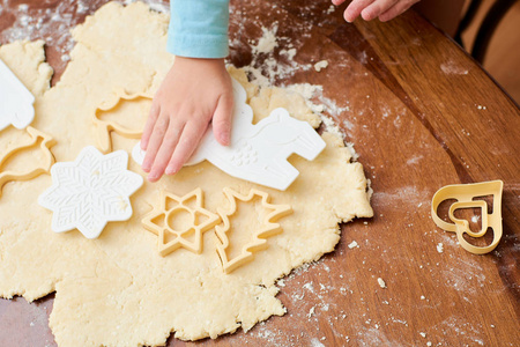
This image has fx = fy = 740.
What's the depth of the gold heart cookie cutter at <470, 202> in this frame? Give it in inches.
25.8 inches.
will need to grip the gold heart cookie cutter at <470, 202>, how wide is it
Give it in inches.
2.7 inches.
